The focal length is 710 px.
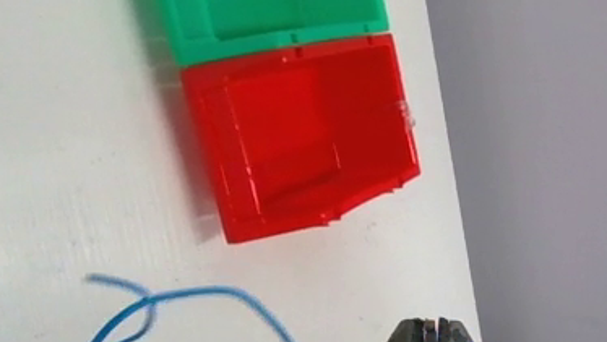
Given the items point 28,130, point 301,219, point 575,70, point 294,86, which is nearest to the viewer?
point 28,130

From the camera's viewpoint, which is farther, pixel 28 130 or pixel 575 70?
pixel 575 70

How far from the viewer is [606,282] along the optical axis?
2.469ft

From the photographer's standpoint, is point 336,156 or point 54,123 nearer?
point 54,123

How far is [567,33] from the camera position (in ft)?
2.419

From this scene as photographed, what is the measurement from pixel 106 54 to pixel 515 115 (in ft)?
1.566

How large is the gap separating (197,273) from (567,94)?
1.517 ft

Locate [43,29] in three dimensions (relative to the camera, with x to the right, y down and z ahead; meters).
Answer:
(-0.144, -0.078, 0.445)

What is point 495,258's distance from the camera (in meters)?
0.831

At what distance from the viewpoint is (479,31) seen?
0.799m

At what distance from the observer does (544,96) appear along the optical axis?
2.502ft

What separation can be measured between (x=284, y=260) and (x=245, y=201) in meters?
0.094

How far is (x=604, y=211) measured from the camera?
2.429 ft

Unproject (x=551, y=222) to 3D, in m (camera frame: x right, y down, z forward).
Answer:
(0.286, 0.058, 0.782)

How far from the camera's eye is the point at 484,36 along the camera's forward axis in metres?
0.796

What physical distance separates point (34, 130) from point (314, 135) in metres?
0.236

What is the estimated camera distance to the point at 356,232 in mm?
644

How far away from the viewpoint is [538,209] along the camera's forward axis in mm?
789

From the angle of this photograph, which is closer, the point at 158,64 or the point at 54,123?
the point at 54,123

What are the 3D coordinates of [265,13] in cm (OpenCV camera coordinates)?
(-2.6, -12.2, 58.5)

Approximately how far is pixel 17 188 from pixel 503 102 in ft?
1.777

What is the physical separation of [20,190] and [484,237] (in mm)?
561

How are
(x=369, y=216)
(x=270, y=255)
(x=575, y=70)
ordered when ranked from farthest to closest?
(x=575, y=70), (x=369, y=216), (x=270, y=255)
